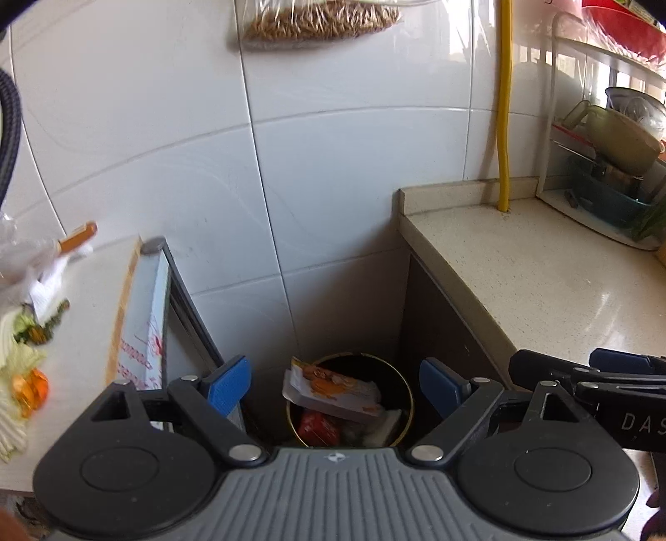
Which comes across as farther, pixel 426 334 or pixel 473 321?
pixel 426 334

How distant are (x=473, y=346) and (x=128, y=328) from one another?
399mm

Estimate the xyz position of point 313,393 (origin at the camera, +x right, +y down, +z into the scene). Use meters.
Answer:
(-0.031, 0.170, 0.480)

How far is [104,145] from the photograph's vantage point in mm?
288

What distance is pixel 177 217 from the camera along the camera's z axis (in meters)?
0.389

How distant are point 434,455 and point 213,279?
463 millimetres

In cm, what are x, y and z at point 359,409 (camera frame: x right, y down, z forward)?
(4.4, 20.3, 48.9)

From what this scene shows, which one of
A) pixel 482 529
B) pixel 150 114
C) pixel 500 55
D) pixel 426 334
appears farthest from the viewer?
pixel 426 334

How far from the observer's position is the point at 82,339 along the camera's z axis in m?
0.226

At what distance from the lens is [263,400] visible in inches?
28.03

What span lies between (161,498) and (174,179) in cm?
40.1

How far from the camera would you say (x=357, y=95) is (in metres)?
0.346

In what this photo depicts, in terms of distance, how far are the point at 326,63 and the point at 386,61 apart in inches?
3.15

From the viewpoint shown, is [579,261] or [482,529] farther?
[579,261]

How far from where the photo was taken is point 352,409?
0.481 m

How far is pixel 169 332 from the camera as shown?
48.9cm

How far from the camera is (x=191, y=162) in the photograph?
34.7cm

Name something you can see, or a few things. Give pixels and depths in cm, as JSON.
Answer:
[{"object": "speckled beige counter", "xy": [541, 271], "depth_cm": 35.1}, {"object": "round dark trash bin", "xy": [401, 387], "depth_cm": 54.6}, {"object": "yellow hose", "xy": [504, 104], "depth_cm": 37.5}, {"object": "red packet", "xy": [318, 428], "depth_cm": 47.4}, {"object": "orange-and-white carton", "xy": [333, 391], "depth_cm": 50.3}]
